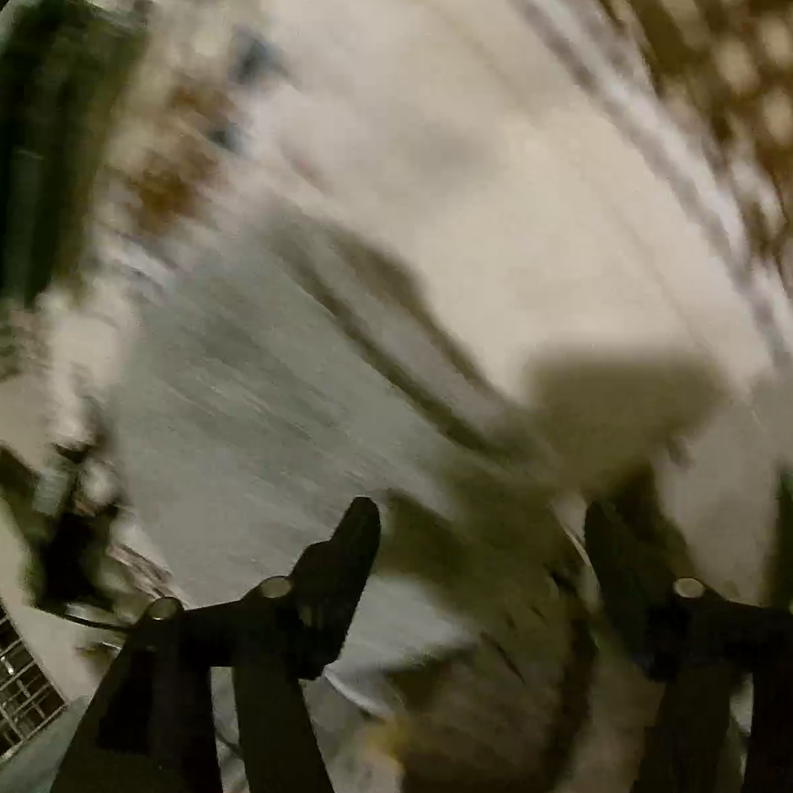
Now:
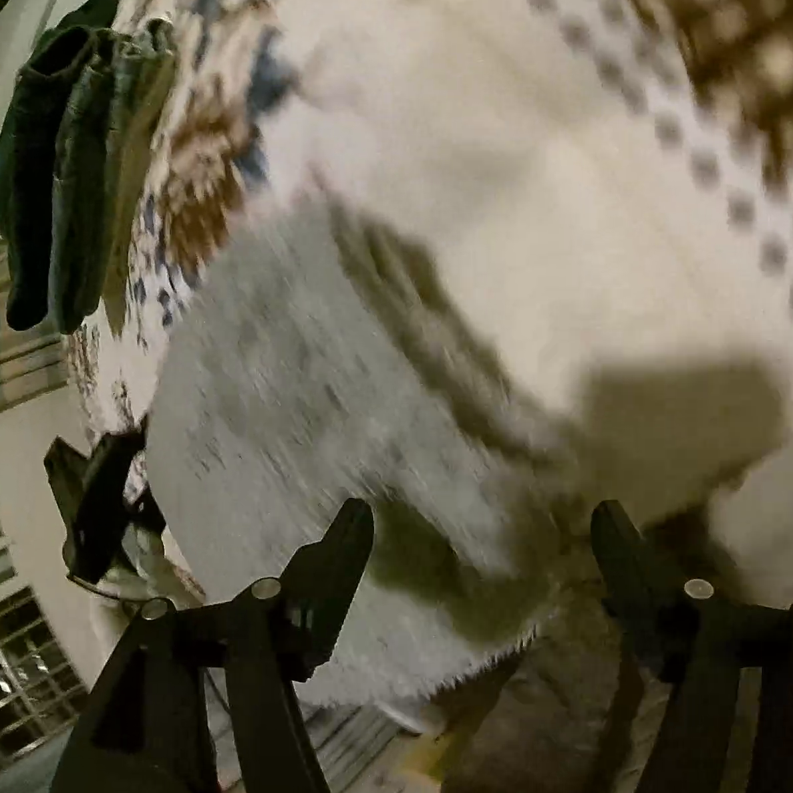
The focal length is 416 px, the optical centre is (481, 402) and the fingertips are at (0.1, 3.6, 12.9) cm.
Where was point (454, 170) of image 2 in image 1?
[427, 149]
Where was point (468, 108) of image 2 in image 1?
[445, 94]
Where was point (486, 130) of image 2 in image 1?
[459, 115]
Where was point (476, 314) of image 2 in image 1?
[441, 301]
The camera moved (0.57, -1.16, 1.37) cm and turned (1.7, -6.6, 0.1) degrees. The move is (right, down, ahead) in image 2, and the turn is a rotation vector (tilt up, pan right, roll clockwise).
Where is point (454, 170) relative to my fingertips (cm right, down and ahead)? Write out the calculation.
Match in image 1: (427, 149)
Lens distortion: too large to triangulate
Depth by eye ≈ 15.3 cm
Right of the camera ≈ -1.1 cm
Down from the camera ≈ -9.7 cm
From the fingertips = (right, down, depth) − fingertips = (-1.1, -9.7, 15.3) − (0.1, 3.6, 12.9) = (-1.2, -13.3, 2.4) cm
Between the fingers? no
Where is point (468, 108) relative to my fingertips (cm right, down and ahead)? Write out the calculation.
Match in image 1: (445, 94)
Lens distortion: too large to triangulate
Depth by eye ≈ 13.7 cm
Right of the camera ≈ -0.5 cm
Down from the camera ≈ -11.9 cm
From the fingertips = (right, down, depth) − fingertips = (-0.5, -11.9, 13.7) − (0.1, 3.6, 12.9) = (-0.6, -15.5, 0.8) cm
Between the fingers? no
